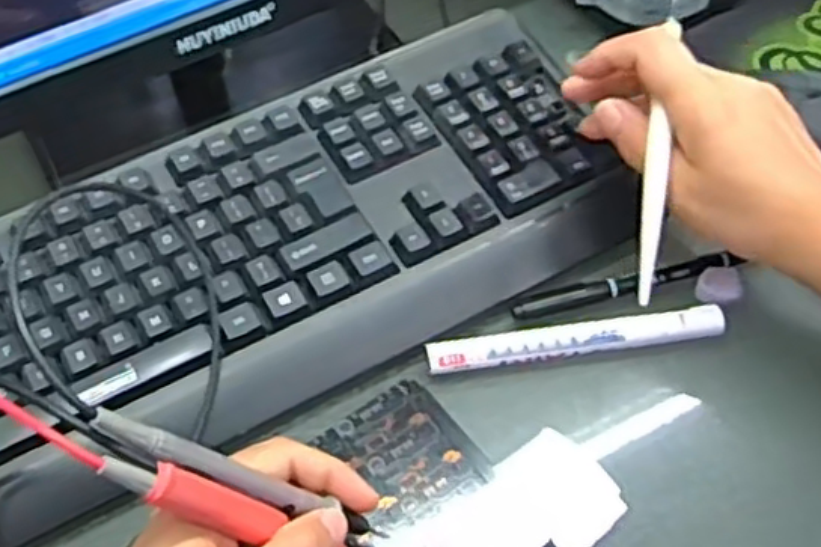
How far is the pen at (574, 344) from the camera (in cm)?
45.6
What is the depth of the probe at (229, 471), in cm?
35.0
